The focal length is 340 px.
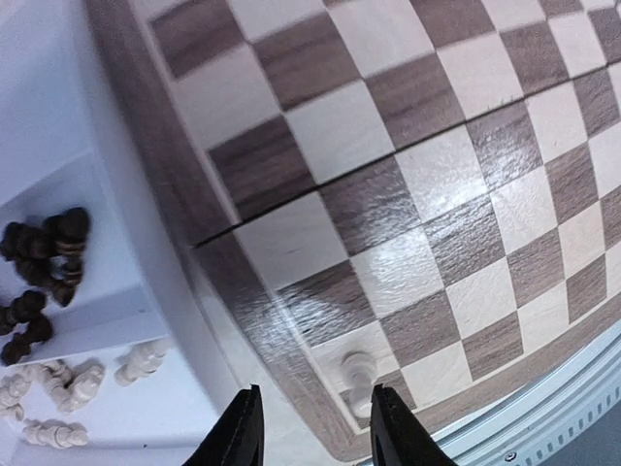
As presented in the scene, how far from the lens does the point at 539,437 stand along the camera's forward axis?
0.194m

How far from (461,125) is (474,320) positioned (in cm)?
8.4

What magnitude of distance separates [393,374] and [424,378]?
0.016 meters

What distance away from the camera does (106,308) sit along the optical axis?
0.160 metres

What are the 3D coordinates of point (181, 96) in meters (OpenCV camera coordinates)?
(-0.047, -0.050, 0.112)

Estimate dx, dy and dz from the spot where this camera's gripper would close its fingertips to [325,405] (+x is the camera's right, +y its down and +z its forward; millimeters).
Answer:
(5, 30, 54)

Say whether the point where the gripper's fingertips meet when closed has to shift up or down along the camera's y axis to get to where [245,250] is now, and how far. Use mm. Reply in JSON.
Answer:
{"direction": "up", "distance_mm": 44}

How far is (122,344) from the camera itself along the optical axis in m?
0.132

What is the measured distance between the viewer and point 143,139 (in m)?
0.116

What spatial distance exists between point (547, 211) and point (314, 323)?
11.2cm

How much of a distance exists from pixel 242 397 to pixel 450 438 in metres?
0.181

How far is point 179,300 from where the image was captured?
0.138m

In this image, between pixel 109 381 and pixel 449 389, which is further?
pixel 109 381

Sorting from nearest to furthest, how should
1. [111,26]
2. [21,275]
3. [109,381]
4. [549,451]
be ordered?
[111,26]
[21,275]
[109,381]
[549,451]

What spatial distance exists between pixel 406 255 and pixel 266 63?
0.088m

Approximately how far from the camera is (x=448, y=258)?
13.0cm

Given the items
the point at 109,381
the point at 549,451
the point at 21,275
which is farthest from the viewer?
the point at 549,451

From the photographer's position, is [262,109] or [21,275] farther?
[21,275]

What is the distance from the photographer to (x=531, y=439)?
19.3 cm

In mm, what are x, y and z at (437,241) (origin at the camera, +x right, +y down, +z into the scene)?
(49, 3, 128)

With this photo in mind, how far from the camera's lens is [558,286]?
0.135 m

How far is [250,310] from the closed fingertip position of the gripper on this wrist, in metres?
0.051

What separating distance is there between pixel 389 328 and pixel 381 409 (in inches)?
2.29

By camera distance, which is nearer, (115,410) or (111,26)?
(111,26)

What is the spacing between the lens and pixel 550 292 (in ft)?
0.445

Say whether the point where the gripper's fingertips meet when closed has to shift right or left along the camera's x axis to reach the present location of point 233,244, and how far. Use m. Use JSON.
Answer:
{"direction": "left", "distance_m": 0.031}

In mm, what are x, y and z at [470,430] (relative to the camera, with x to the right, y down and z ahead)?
(108, 134, 190)
